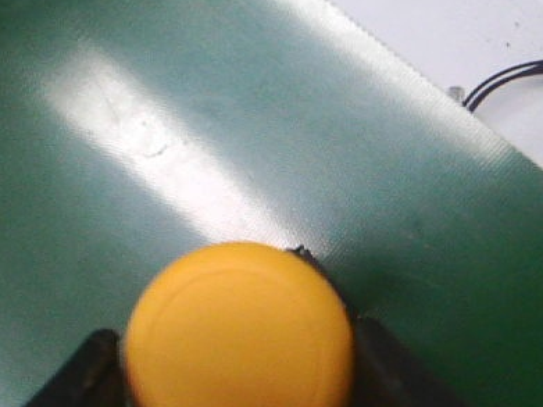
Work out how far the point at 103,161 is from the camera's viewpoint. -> 7.6 in
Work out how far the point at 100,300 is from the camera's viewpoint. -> 7.4 in
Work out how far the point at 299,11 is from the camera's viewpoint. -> 7.7 in
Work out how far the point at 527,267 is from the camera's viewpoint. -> 7.3 in
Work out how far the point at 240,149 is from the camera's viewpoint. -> 7.5 in
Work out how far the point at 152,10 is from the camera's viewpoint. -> 7.8 in
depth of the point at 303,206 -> 7.4 in
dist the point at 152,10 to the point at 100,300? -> 3.3 in
